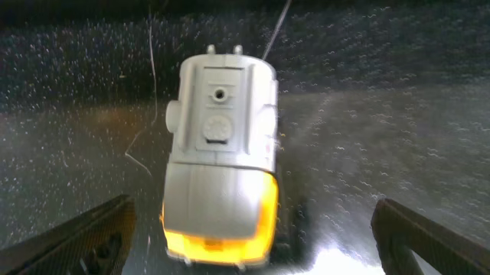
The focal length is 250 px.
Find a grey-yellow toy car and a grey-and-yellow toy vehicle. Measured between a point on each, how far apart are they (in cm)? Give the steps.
Grey-yellow toy car: at (220, 137), depth ~ 9.6 cm
Grey-and-yellow toy vehicle: at (222, 153), depth ~ 9.6 cm
Difference in the image plane ~ 0.6 cm
Depth difference = 9.6 - 9.6 = 0.0 cm
Total distance = sqrt(difference in the image plane**2 + depth difference**2) = sqrt(0.6**2 + 0.0**2) = 0.6 cm
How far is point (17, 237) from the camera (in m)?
0.156
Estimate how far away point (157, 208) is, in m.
0.159
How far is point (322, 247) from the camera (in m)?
0.153
